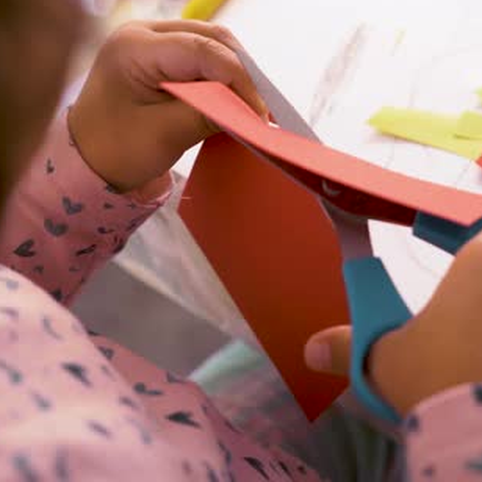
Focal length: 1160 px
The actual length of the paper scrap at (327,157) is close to 10.5 centimetres.
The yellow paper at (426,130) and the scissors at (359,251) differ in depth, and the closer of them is the scissors.
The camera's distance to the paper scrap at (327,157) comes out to 35.8 centimetres.
